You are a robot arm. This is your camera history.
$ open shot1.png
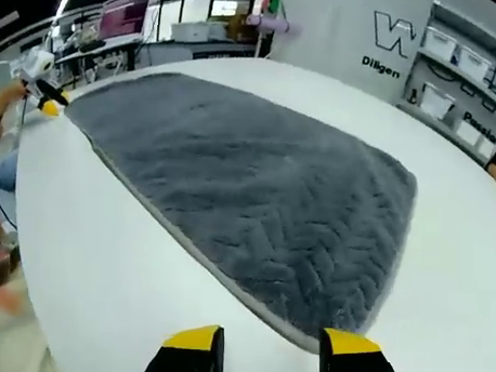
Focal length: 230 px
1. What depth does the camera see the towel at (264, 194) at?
Somewhere near 21.9cm.
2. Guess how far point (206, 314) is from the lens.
That's 12.8cm.
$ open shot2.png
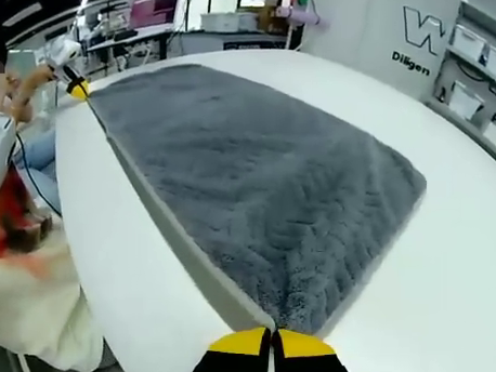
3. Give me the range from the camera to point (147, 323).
Roughly 12.2cm.
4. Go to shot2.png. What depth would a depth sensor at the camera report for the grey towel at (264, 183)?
About 22.4cm.
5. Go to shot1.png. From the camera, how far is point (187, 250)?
16.6cm or so.
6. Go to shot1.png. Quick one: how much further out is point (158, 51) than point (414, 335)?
By about 213.9cm.
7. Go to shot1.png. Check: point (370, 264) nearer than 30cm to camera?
Yes.
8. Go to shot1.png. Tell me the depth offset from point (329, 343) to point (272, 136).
by 24.3cm
